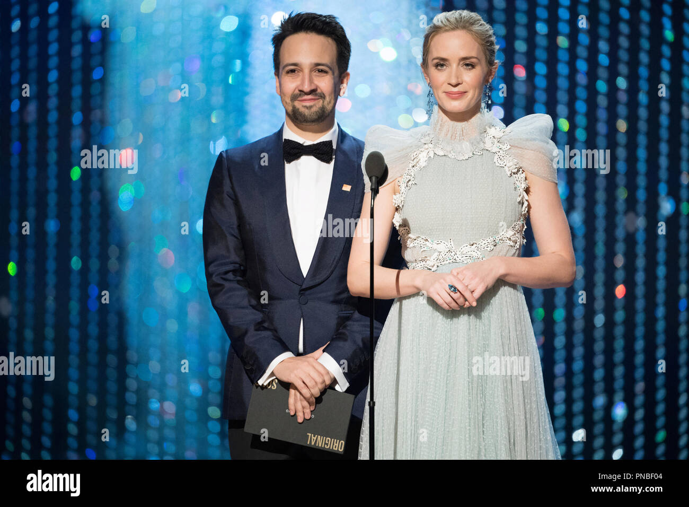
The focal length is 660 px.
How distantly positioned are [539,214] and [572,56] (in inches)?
38.9

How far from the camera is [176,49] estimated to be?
9.20 ft

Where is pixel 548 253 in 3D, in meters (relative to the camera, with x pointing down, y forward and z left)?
(0.00, 2.12, -0.65)

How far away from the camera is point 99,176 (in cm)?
288

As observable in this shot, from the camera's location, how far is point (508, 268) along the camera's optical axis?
2.04 m

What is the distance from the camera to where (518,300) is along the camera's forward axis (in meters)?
2.12

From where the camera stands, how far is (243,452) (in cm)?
243

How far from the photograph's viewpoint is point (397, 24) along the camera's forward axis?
2.74 m

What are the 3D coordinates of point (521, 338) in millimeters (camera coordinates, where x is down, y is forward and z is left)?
(270, 2104, -564)

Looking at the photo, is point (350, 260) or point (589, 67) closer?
point (350, 260)

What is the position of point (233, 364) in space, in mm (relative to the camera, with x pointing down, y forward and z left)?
(416, 2477, 416)

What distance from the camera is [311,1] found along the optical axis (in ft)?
9.09

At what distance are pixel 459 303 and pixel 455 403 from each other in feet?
1.05

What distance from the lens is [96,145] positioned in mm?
2854

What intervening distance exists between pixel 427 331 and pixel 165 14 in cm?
179

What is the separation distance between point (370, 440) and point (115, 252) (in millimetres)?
1499

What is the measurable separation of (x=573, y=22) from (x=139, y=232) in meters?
2.04

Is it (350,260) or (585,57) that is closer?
(350,260)

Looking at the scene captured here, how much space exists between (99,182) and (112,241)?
0.26m

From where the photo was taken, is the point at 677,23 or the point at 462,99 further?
the point at 677,23

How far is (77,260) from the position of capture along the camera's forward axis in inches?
114
